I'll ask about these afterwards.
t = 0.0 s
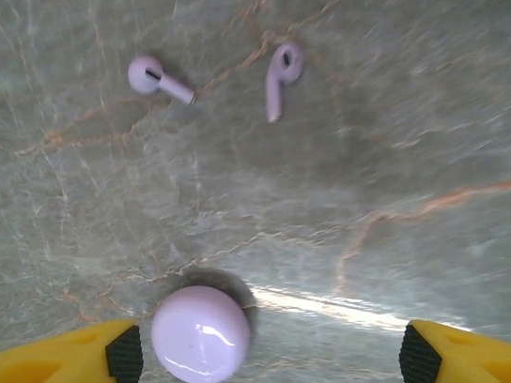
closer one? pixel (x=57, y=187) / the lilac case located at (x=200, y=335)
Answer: the lilac case located at (x=200, y=335)
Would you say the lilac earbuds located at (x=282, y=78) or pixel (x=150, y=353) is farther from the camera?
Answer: pixel (x=150, y=353)
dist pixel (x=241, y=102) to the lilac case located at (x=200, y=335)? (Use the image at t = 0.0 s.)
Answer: around 11.2 cm
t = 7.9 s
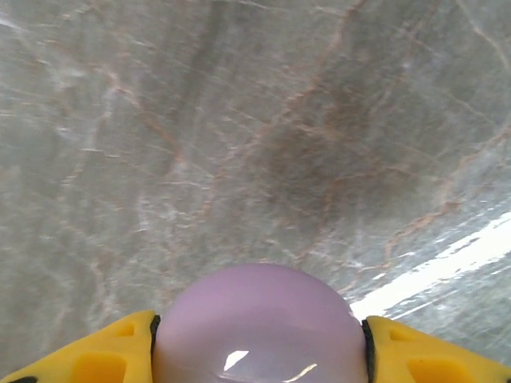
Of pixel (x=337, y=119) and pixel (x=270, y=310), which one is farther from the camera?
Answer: pixel (x=337, y=119)
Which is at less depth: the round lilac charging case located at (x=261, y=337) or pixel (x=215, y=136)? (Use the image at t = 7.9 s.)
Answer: the round lilac charging case located at (x=261, y=337)
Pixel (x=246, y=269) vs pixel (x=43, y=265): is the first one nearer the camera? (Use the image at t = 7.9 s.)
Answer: yes
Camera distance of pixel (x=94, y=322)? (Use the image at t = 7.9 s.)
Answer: around 18.7 cm
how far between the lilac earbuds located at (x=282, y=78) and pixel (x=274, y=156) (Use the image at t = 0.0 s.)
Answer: around 3.5 cm
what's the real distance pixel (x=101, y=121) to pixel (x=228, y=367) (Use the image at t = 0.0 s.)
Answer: around 13.8 cm
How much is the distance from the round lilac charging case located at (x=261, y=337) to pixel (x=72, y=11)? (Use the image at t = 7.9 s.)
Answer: around 12.1 cm
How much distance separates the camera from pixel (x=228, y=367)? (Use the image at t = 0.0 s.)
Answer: around 17.3 cm
